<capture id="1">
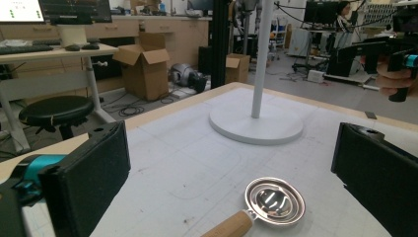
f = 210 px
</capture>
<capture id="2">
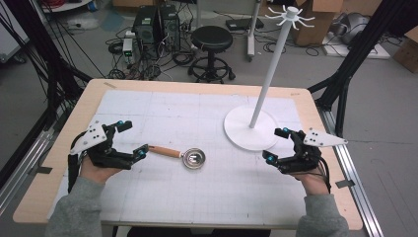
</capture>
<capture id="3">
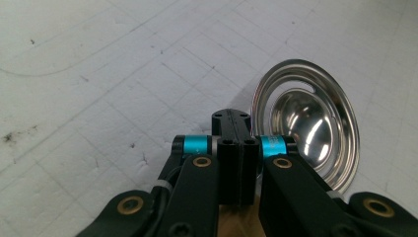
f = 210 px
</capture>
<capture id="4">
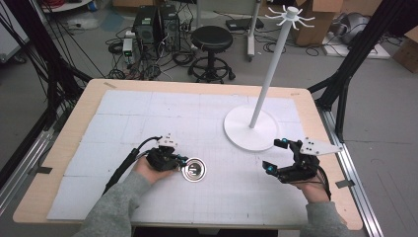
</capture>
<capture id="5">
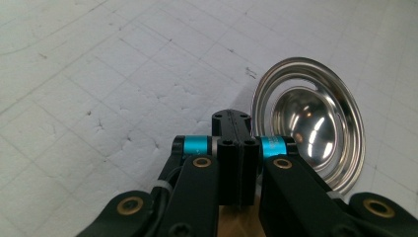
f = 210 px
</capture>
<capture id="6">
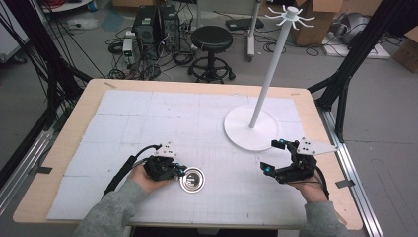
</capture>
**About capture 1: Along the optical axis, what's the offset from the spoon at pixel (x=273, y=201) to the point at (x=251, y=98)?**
~356 millimetres.

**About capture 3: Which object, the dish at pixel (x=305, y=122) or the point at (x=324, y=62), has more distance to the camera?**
The point at (x=324, y=62).

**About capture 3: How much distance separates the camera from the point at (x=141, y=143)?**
~104 millimetres.

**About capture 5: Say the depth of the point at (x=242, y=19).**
~159 millimetres.

